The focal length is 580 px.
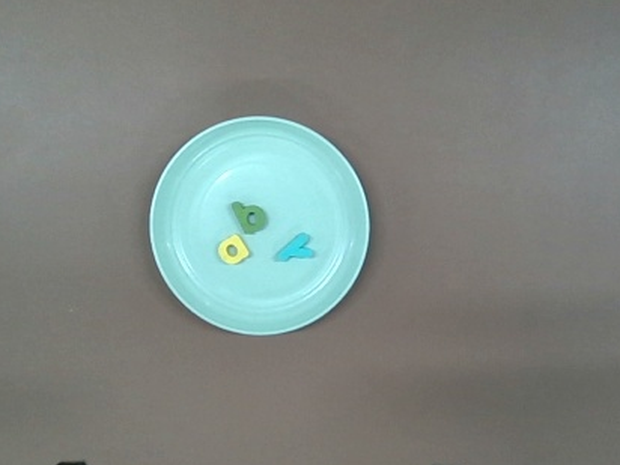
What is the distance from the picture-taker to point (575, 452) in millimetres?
583

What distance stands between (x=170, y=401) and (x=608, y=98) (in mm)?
511

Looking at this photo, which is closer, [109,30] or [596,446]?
[109,30]

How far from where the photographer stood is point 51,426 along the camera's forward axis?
56.6cm

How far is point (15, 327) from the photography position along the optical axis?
1.825 feet

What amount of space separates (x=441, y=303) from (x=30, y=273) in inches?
15.65

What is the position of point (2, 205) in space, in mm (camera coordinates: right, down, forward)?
(-291, -25, 546)

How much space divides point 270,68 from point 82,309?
291mm

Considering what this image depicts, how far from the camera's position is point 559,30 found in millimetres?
549

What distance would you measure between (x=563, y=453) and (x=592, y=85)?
365 millimetres

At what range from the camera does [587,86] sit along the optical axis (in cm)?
55.4

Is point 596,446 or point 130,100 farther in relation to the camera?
point 596,446

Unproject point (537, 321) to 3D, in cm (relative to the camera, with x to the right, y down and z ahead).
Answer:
(22.5, 8.8, 57.1)

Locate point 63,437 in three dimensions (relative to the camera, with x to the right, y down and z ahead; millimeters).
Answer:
(-247, 205, 567)

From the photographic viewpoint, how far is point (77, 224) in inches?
21.64

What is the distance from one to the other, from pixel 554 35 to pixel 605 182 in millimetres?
147

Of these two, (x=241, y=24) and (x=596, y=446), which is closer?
(x=241, y=24)

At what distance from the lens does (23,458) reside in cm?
56.8

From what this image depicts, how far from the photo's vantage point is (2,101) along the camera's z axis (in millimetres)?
538

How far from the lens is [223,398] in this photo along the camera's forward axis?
1.863 ft

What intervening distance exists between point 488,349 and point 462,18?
12.40 inches
